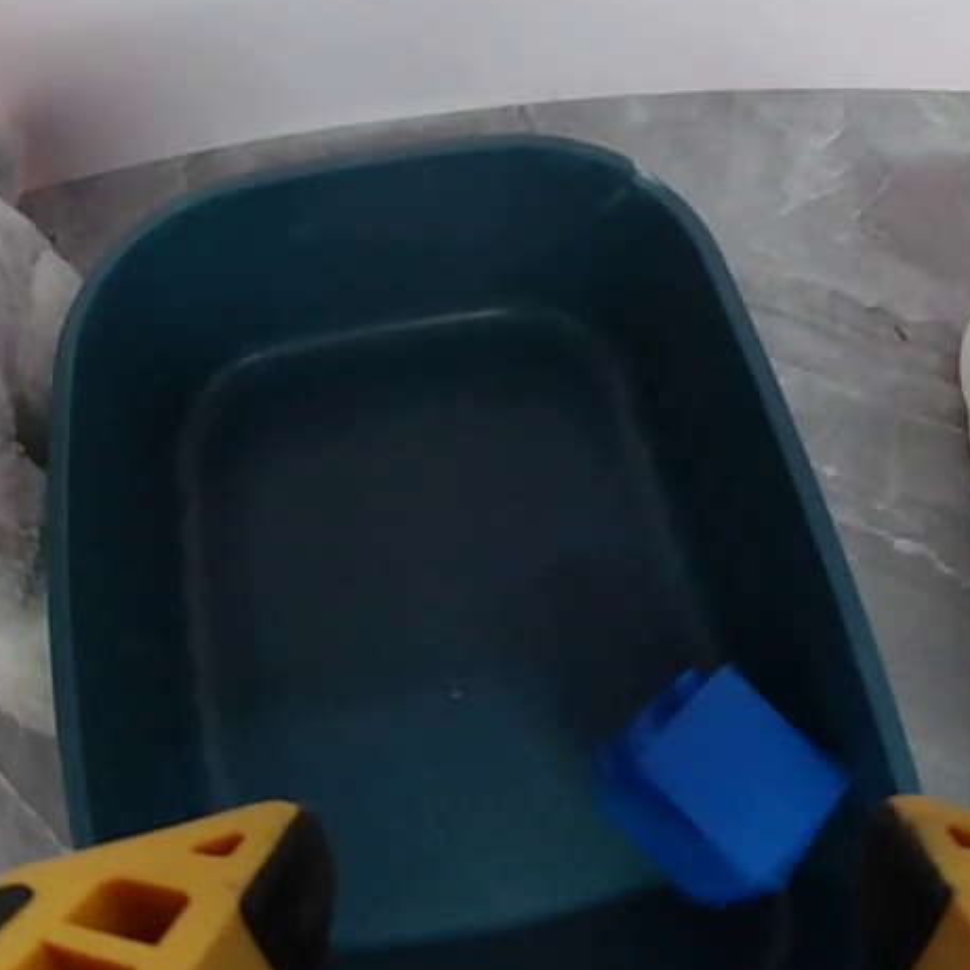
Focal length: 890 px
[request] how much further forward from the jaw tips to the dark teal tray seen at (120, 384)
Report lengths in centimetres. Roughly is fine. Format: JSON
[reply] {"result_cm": 12}
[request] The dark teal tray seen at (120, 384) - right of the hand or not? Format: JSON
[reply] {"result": false}
